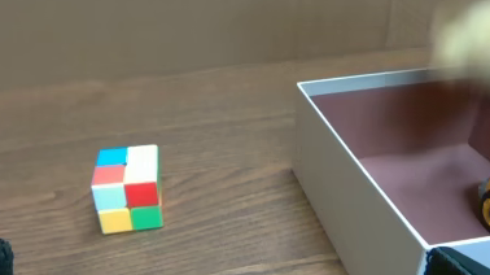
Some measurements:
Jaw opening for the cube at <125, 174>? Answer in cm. 5.0 centimetres
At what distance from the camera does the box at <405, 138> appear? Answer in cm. 41.2 centimetres
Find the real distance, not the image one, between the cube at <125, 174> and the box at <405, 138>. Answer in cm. 27.0 centimetres
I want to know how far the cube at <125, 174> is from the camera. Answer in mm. 325 millimetres
